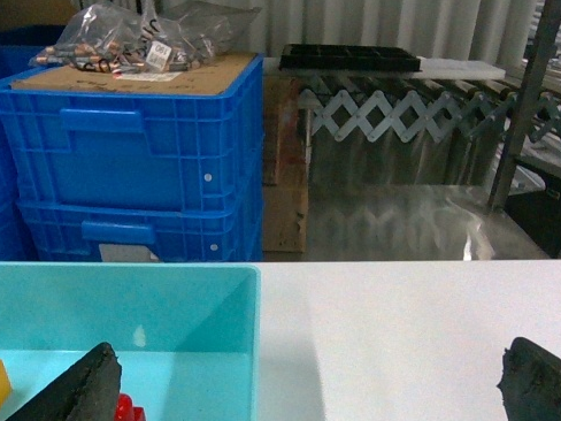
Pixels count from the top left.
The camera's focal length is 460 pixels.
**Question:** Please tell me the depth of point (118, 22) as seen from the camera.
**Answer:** That's 0.778 m.

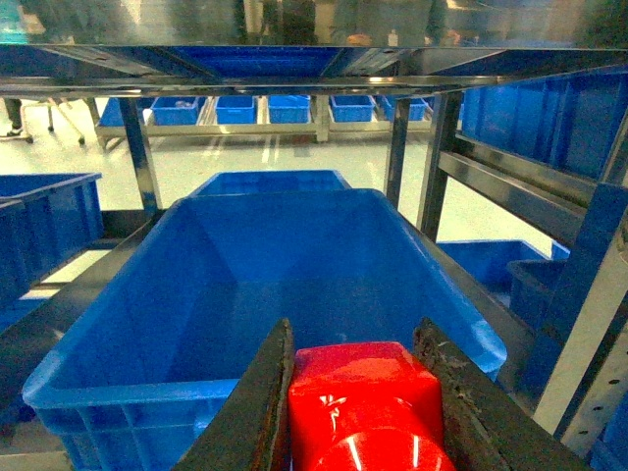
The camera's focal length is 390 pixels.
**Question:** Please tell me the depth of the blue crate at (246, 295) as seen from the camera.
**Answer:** That's 0.663 m.

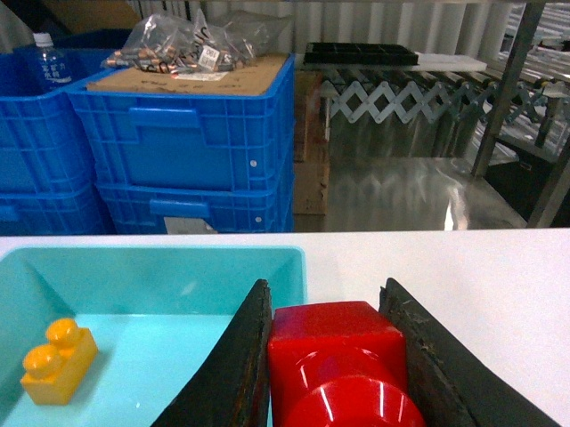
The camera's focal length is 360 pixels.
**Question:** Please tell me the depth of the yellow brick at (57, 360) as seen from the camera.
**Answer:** That's 0.321 m.

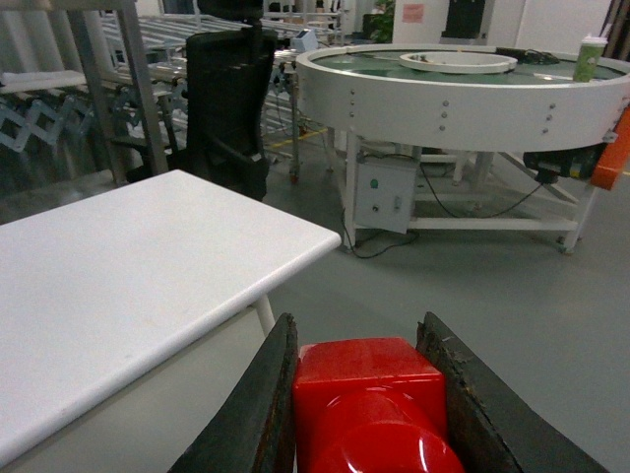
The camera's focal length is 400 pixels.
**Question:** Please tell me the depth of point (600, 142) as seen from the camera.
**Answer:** That's 1.651 m.

